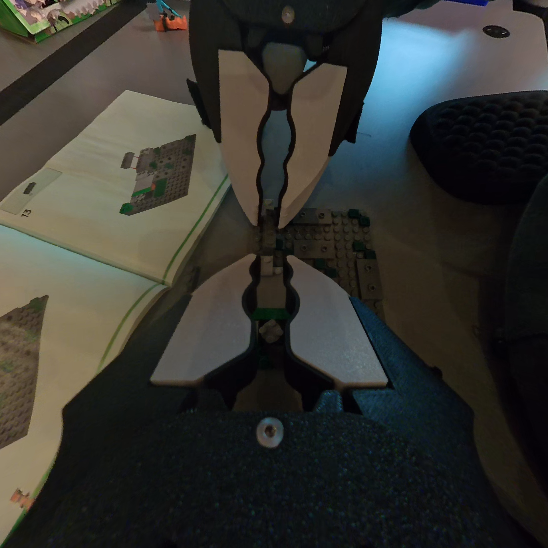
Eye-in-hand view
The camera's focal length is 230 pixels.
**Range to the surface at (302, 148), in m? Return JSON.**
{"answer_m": 0.135}

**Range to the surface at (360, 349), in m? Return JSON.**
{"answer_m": 0.072}

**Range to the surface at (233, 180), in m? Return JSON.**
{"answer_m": 0.146}

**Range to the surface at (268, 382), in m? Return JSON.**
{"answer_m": 0.150}

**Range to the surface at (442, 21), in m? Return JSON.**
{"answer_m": 0.338}

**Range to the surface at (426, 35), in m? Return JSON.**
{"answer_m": 0.322}

